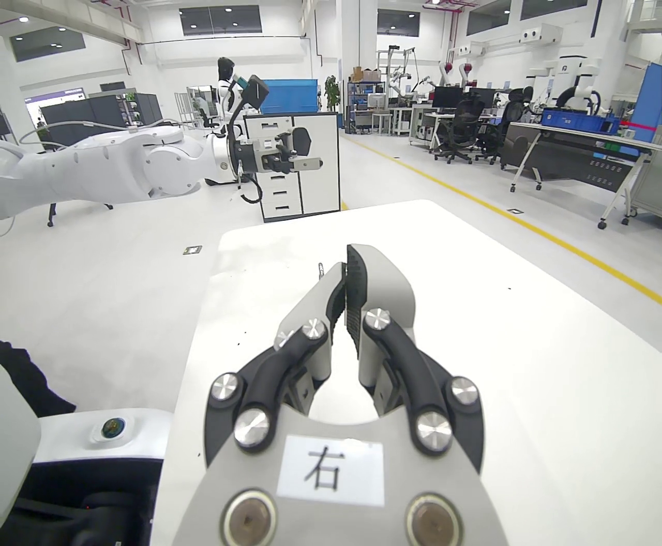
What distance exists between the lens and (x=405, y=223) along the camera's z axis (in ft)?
2.058

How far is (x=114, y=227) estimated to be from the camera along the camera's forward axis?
2654 mm

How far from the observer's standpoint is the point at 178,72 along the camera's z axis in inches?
209.29

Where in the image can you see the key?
(321, 269)

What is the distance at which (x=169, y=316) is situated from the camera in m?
1.436

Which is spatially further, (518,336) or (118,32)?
(118,32)

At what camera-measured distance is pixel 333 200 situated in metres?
2.210

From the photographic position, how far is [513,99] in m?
3.570

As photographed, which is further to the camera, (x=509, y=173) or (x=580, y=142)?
(x=509, y=173)

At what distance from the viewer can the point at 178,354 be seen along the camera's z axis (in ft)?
3.931

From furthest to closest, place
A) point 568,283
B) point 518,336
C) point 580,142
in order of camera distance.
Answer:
point 580,142 > point 568,283 > point 518,336

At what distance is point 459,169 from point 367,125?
2.936 metres

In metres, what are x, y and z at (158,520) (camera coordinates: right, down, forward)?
(-0.156, 0.228, 0.193)

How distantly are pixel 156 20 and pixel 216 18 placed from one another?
129.8cm

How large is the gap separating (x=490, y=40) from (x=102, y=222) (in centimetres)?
783.4

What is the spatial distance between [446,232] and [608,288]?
5.116 feet

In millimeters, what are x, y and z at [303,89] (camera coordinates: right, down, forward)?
(-254, -1471, 2051)

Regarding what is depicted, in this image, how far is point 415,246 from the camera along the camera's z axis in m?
0.530
